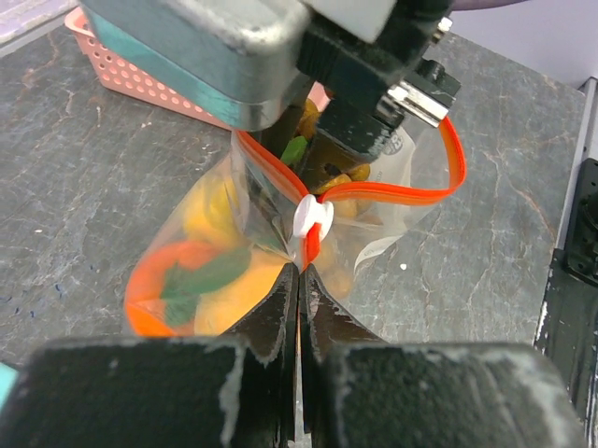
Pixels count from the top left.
1. need distance point [577, 342] to point [531, 198]
[A] 113 millimeters
[B] 180 millimeters
B
2. How far does the camera sit from point [531, 198]?
[A] 875 millimeters
[B] 463 millimeters
[C] 1655 millimeters
[D] 3129 millimeters
B
3. does the camera sit more than 300 millimeters from point [576, 41]
[A] No
[B] Yes
B
4. Check whether point [338, 121] lies at a greater depth than point [511, 219].
[A] No
[B] Yes
A
5. Give me the range from the camera to point [141, 167].
[A] 148 millimeters
[B] 401 millimeters
[C] 244 millimeters
B
6. Need depth of point [116, 91] from the camera.
[A] 445 millimeters
[B] 266 millimeters
[C] 158 millimeters
[D] 94 millimeters
A
7. How far into the scene is point [577, 342], counting from the camera?
[A] 372 millimeters
[B] 219 millimeters
[C] 128 millimeters
A
8. What is the distance between point [116, 91] and point [511, 219], measured point to point?
[A] 510 millimeters
[B] 797 millimeters
A
